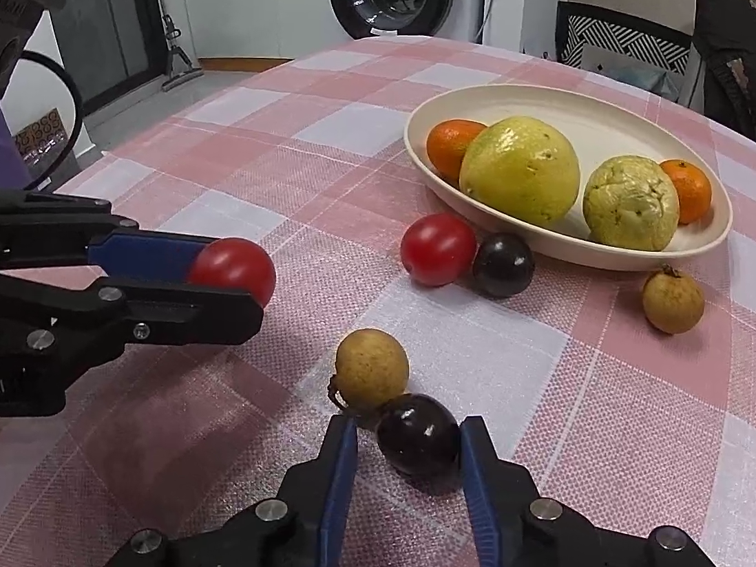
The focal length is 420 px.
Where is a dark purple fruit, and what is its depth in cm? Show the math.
Location: (418, 431)
Endpoints: (418, 394), (418, 477)
Size in pixels = 477 - 394 = 83 px
True size ~ 2.4 cm
Distance from the camera = focal length * true size / size in pixels = 420 * 2.4 / 83 = 12.1 cm
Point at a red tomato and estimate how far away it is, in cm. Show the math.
Location: (437, 245)
Endpoints: (408, 271), (468, 225)
Size in pixels = sqrt((468 - 408)**2 + (271 - 225)**2) = 76 px
True size ~ 3.0 cm
Distance from the camera = focal length * true size / size in pixels = 420 * 3.0 / 76 = 16.6 cm
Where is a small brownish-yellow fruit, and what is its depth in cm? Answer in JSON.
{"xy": [670, 295], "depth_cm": 14.4}
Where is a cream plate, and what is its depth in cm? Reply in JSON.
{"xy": [601, 130], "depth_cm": 26.4}
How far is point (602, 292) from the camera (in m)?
0.175
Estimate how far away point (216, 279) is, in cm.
12.7
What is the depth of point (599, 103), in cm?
26.1
